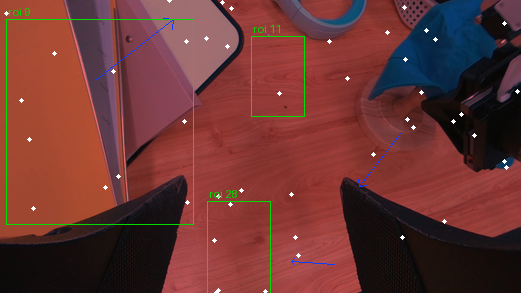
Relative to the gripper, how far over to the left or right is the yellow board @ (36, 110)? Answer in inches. 9.3 left
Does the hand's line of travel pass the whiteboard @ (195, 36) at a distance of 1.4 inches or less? No
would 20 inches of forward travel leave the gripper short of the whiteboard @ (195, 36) No
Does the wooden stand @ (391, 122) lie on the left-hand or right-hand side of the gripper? right
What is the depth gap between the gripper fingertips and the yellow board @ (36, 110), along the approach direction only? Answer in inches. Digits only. 4.8
